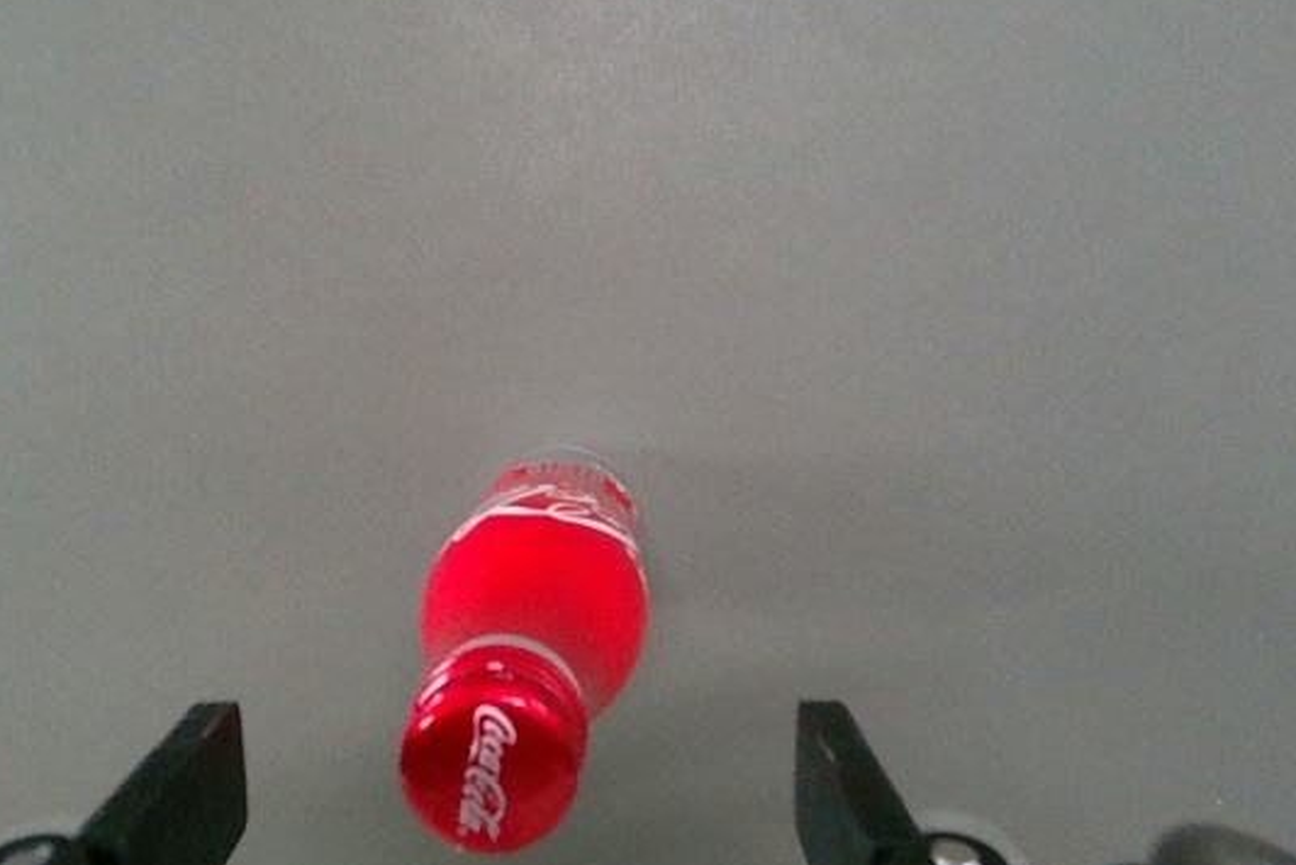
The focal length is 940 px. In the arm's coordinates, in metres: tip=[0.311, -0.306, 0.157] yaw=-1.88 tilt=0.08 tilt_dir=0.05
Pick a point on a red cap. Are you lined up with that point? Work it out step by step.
Red cap: at (495, 734)
Where the gripper would land: (509, 718)
Error right in the image ≈ 0.001 m
Error up in the image ≈ 0.008 m
Image right, in the arm's axes = (cos(yaw), sin(yaw)) = (cos(-1.88), sin(-1.88)) = (-0.304, -0.953)
Image up, in the arm's axes = (-sin(yaw), cos(yaw)) = (0.953, -0.304)
Move = error right × image right + error up × image up = 0.001 × (-0.304, -0.953) + 0.008 × (0.953, -0.304) = (0.007, -0.003) m
New position = tip + move = (0.311, -0.306) + (0.007, -0.003) = (0.318, -0.309) m
Length of the move = √(0.007² + (-0.003)²) = 0.008 m
Lined up (within 0.02 m)? 0.008 < 0.02, so yes
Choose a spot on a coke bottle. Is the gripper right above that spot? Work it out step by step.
Coke bottle: at (534, 600)
Where the gripper would land: (509, 718)
Error right in the image ≈ 0.003 m
Error up in the image ≈ 0.015 m
Image right, in the arm's axes = (cos(yaw), sin(yaw)) = (cos(-1.88), sin(-1.88)) = (-0.304, -0.953)
Image up, in the arm's axes = (-sin(yaw), cos(yaw)) = (0.953, -0.304)
Move = error right × image right + error up × image up = 0.003 × (-0.304, -0.953) + 0.015 × (0.953, -0.304) = (0.013, -0.007) m
New position = tip + move = (0.311, -0.306) + (0.013, -0.007) = (0.324, -0.313) m
Length of the move = √(0.013² + (-0.007)²) = 0.015 m
Lined up (within 0.02 m)? 0.015 < 0.02, so yes
